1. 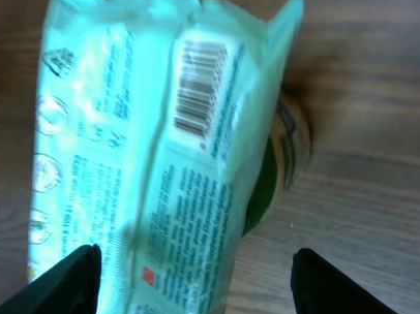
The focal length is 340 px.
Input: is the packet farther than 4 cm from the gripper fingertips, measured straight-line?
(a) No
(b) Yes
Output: b
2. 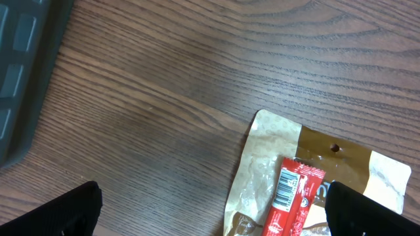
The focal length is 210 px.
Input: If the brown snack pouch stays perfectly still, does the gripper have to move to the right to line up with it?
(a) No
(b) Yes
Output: b
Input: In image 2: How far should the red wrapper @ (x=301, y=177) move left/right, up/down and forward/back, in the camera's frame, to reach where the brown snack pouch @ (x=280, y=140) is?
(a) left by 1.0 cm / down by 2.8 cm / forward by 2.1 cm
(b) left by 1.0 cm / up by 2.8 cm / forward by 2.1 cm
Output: b
